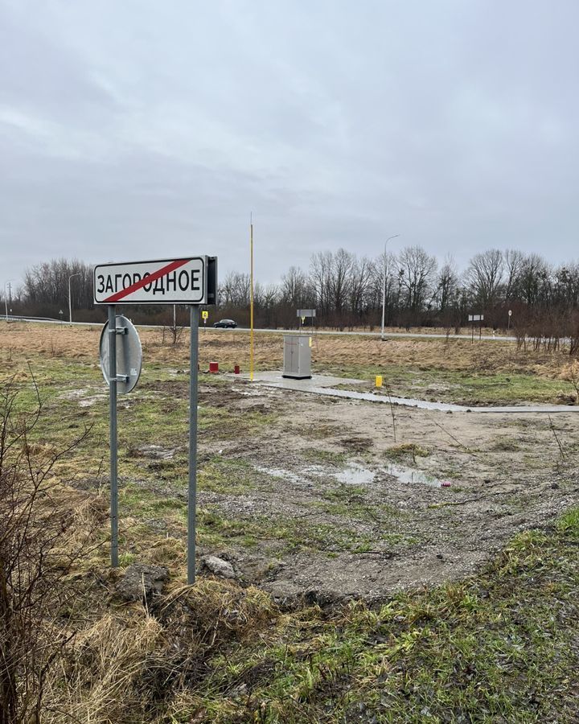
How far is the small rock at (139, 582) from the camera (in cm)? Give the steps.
Edges: (117, 583), (167, 582)
Real size ≈ 35.4 cm
Size in the image = sqrt((167 - 117)^2 + (583 - 582)^2) = 50 px
Focal length ≈ 540 px
Depth = focal length * real size / size in the image = 540 * 35.4 / 50 = 382.3 cm
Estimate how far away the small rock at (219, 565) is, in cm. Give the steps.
Edges: (201, 559), (236, 575)
Real size ≈ 30.5 cm
Size in the image = sqrt((236 - 201)^2 + (575 - 559)^2) = 38 px
Depth = focal length * real size / size in the image = 540 * 30.5 / 38 = 433.4 cm
